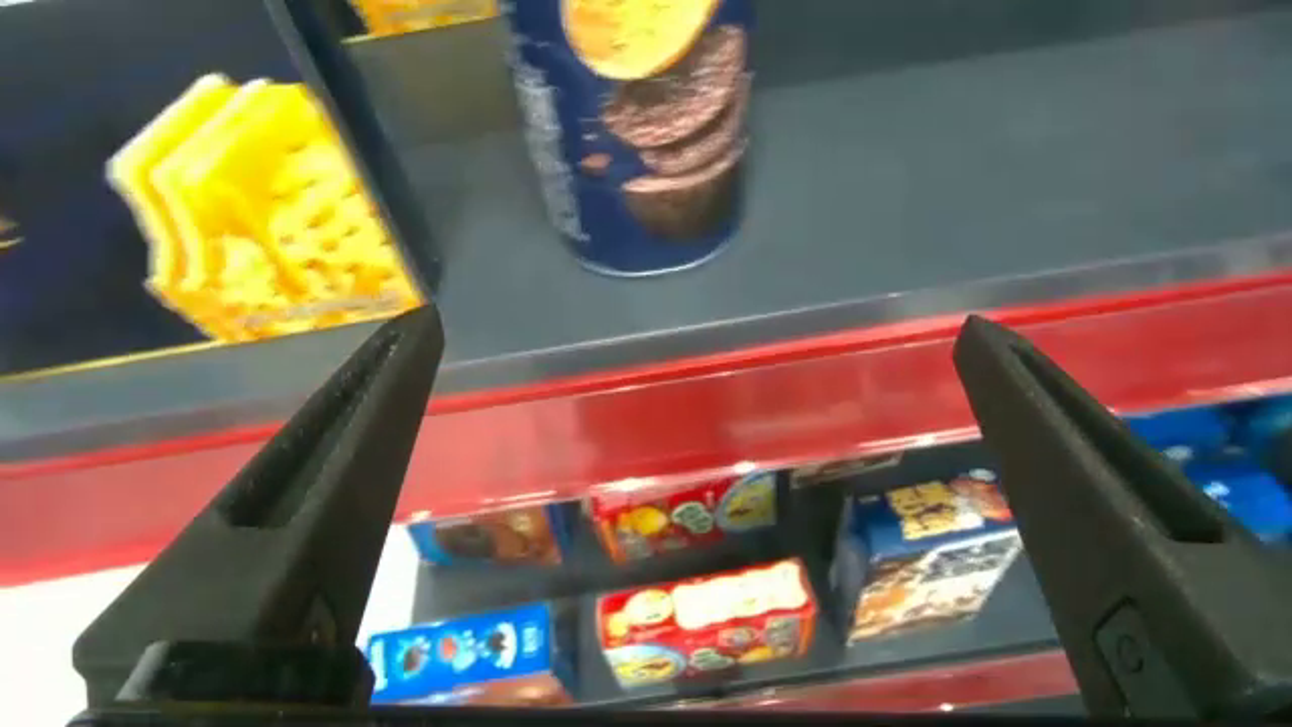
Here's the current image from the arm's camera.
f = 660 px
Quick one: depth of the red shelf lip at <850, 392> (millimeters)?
That's 200 millimeters.

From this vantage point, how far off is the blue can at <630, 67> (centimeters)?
About 15.9 centimeters.

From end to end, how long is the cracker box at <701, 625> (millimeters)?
Somewhere around 146 millimeters.

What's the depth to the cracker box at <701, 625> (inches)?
Approximately 17.5 inches.

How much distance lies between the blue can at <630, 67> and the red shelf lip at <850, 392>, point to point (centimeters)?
The distance is about 11.1 centimeters.

